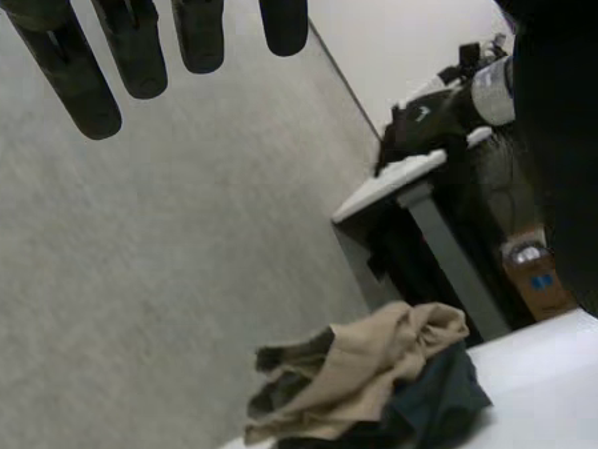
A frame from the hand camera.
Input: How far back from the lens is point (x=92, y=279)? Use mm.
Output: Looking through the camera, point (x=92, y=279) is about 875mm away.
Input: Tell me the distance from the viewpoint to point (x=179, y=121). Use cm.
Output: In this image, the depth of point (x=179, y=121) is roughly 131.4cm.
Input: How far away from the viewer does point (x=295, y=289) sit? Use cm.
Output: From where the picture was taken, point (x=295, y=289) is about 138.9cm away.
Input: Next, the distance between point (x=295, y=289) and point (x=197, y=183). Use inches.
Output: Taking depth into account, point (x=295, y=289) and point (x=197, y=183) are 15.0in apart.
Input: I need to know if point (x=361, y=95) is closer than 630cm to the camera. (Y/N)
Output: Y.
